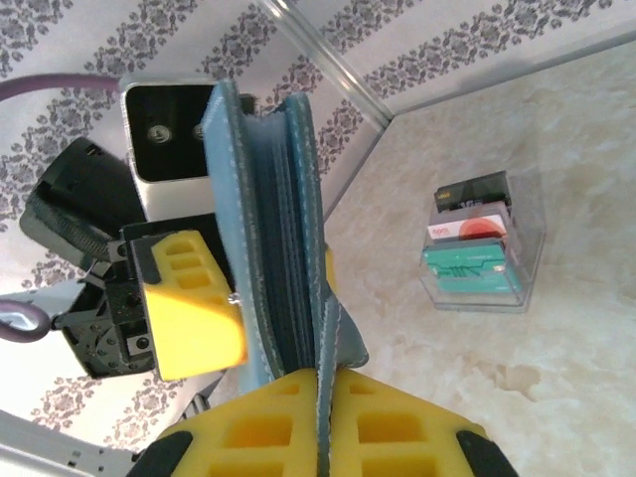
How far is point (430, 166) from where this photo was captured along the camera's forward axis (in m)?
0.631

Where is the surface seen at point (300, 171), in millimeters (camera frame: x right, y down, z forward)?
(-4, -17, 94)

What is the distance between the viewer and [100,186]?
224 mm

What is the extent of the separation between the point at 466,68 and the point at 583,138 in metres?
0.307

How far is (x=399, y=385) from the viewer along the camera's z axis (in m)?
0.418

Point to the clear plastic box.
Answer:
(527,259)

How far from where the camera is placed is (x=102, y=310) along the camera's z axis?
275mm

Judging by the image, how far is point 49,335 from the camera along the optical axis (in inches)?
10.72

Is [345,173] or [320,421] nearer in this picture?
[320,421]

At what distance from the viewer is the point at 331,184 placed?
88.7 cm

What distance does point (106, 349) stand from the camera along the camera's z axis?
27.1 centimetres

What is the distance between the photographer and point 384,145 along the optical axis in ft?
2.681

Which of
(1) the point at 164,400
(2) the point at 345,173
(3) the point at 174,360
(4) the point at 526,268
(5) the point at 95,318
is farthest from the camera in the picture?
(2) the point at 345,173

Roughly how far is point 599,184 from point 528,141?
13.4 cm

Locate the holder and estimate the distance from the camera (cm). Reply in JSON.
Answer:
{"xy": [268, 229], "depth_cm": 9.8}

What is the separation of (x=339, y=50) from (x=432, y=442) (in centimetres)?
87.8

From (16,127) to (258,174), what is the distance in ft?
2.276

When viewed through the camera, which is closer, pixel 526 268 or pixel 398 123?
pixel 526 268

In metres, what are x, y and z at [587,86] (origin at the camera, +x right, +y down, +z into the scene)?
(0.327, -0.189, 0.469)
